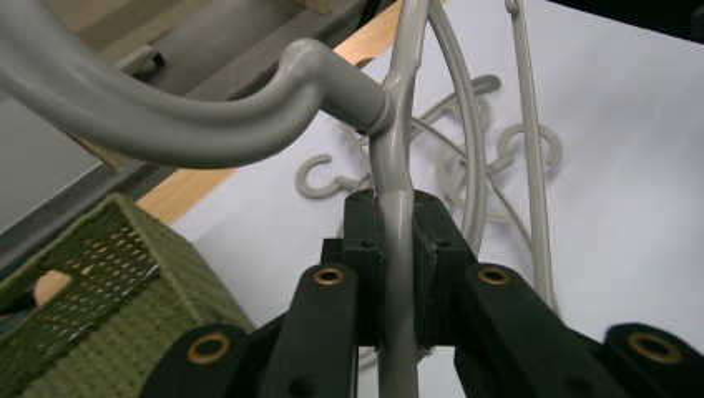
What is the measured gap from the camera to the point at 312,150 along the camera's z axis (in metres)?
0.467

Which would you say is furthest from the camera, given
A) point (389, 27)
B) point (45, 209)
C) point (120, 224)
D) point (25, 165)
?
point (45, 209)

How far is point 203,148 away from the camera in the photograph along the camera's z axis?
6.4 cm

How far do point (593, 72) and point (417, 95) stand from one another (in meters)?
0.220

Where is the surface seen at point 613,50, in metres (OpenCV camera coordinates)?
(0.338, -0.192, 0.463)

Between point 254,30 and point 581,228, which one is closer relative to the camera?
point 581,228

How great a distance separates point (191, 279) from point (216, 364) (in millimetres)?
282

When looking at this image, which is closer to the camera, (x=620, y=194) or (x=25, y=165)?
(x=620, y=194)

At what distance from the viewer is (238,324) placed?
32.0cm

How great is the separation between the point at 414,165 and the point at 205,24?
5.944 feet

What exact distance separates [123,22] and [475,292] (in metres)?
1.469

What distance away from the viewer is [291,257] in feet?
1.288

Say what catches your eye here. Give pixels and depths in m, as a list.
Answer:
- basket (100, 274): 0.365 m

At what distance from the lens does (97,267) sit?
35.7 centimetres

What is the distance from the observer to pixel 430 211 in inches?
3.74

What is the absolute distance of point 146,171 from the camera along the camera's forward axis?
4.600 ft

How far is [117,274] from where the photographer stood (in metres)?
0.379

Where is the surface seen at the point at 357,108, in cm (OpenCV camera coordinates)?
(0.1, -2.3, 9.0)
